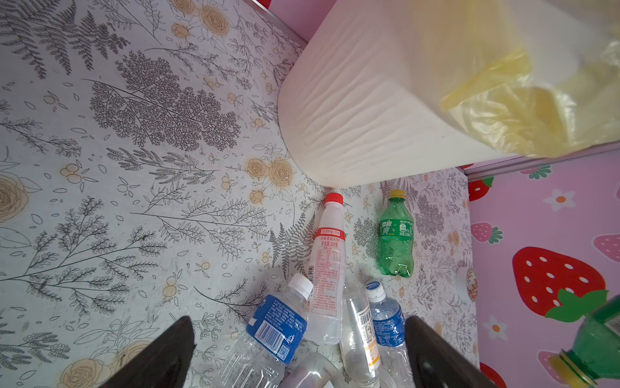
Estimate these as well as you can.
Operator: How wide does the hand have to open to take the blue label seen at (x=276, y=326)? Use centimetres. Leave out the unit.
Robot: 6.1
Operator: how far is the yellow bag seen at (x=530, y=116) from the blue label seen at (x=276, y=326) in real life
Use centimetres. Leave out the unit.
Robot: 27.8
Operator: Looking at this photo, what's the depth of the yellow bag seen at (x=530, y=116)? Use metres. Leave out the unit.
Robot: 0.148
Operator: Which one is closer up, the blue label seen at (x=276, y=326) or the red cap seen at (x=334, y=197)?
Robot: blue label
